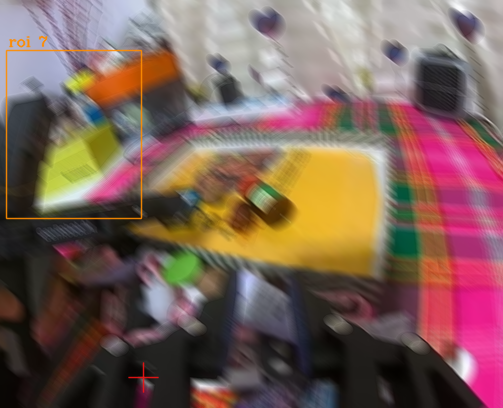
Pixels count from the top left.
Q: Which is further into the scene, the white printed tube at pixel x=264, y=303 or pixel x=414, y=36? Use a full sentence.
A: Of the white printed tube at pixel x=264, y=303 and pixel x=414, y=36, the one farther from the camera is pixel x=414, y=36.
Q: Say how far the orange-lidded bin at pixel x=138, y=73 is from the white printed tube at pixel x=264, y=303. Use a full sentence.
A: A straight line from the orange-lidded bin at pixel x=138, y=73 to the white printed tube at pixel x=264, y=303 would be 60.1 cm long.
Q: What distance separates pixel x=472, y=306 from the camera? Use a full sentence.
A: From the viewpoint of this photo, pixel x=472, y=306 is 12.6 cm away.
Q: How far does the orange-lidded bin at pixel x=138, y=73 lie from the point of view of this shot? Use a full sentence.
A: The range from the camera to the orange-lidded bin at pixel x=138, y=73 is 52.3 cm.
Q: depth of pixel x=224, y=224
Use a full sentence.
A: In camera coordinates, pixel x=224, y=224 has a depth of 26.6 cm.
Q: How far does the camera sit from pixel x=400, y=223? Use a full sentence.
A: Pixel x=400, y=223 is at a depth of 21.4 cm.
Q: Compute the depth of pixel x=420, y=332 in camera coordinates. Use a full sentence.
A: Relative to the camera, pixel x=420, y=332 sits at a depth of 13.0 cm.
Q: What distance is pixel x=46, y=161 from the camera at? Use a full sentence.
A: Along the camera's viewing axis, pixel x=46, y=161 is 17.2 cm out.
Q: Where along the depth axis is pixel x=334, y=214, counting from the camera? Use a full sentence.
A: Looking through the camera, pixel x=334, y=214 is about 24.3 cm away.
